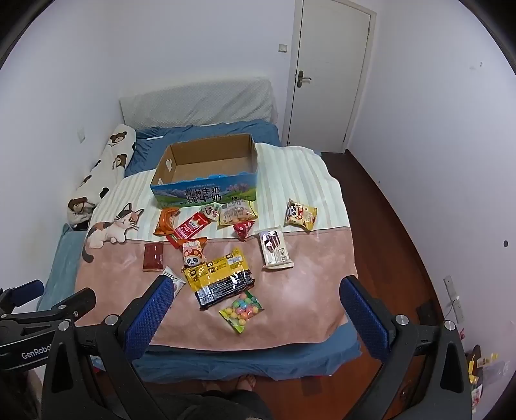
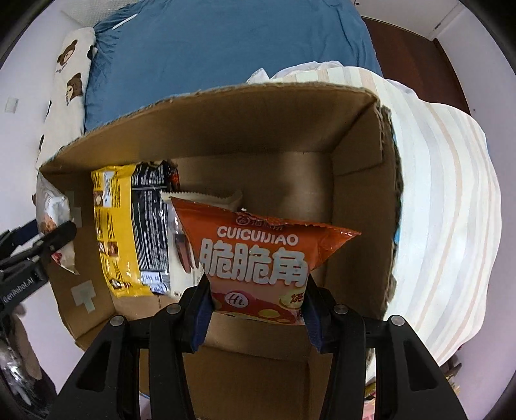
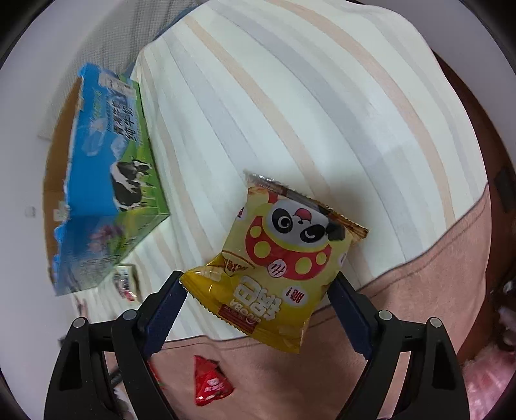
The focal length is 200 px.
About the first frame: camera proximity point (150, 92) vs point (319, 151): point (150, 92)
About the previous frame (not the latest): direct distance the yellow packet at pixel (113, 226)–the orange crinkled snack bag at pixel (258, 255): 17 centimeters
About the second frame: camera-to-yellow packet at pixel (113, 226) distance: 17 centimeters
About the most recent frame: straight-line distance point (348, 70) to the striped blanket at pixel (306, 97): 4 centimeters
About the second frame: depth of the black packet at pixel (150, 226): 17 centimeters
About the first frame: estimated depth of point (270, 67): 142 centimeters
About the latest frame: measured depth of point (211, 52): 14 centimeters
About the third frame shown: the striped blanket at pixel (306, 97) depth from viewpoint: 11 centimeters
